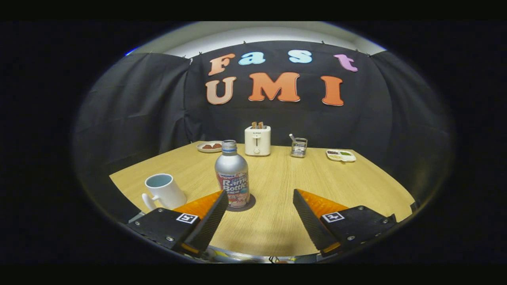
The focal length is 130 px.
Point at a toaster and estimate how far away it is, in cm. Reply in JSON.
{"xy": [257, 140], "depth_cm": 67.7}
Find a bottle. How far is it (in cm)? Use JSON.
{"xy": [232, 178], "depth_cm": 23.7}
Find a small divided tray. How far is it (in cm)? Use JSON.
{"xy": [340, 155], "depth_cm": 58.4}
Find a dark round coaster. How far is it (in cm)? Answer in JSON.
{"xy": [248, 205], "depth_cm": 28.6}
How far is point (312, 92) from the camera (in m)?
0.759
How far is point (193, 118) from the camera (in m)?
1.045
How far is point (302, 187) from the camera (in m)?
0.362
